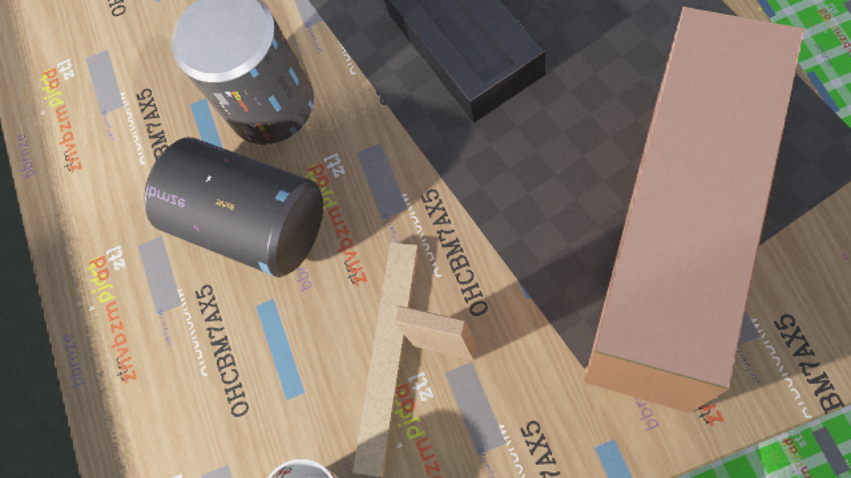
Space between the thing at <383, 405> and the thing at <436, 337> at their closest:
0.3 in
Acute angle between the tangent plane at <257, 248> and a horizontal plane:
49°
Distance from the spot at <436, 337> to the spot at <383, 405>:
3.1 in
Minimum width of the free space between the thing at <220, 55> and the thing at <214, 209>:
0.9 in
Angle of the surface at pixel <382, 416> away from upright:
89°
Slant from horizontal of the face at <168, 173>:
4°
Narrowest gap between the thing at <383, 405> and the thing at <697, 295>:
5.1 in
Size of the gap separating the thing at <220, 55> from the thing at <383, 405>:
4.9 in
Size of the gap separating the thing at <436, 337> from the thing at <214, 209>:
4.0 in
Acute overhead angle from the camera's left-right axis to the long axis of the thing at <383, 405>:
82°
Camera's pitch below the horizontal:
70°
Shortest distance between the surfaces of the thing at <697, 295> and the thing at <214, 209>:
8.5 in
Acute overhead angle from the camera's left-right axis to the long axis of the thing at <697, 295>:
72°
